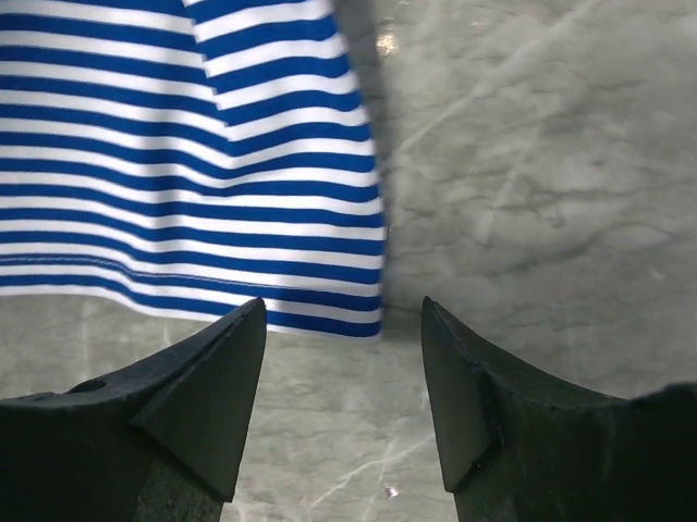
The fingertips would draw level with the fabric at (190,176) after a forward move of 4.2cm.
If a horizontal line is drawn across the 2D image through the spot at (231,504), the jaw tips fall above it.
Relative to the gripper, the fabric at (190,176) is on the left.
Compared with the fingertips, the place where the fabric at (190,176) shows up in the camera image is higher.
